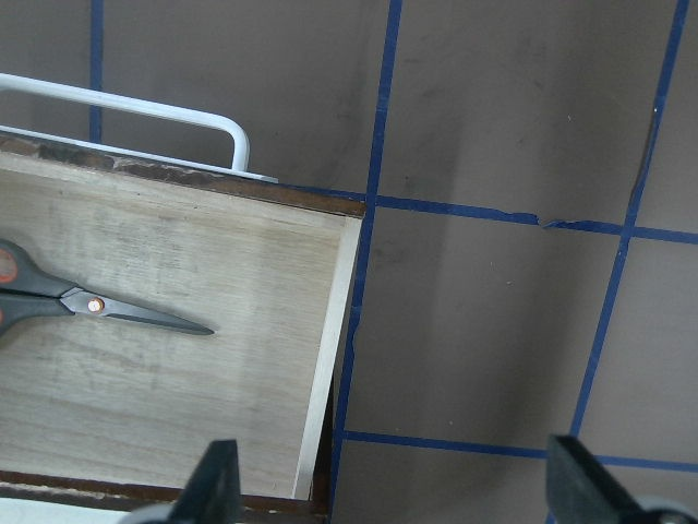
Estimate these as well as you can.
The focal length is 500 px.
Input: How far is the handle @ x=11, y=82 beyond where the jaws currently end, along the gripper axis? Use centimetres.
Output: 15 centimetres.
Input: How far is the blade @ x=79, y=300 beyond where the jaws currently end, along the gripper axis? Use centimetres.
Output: 18 centimetres.
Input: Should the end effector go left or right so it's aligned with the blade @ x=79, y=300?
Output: Left.
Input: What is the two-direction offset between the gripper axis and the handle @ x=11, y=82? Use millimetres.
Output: Left 213 millimetres, up 152 millimetres.
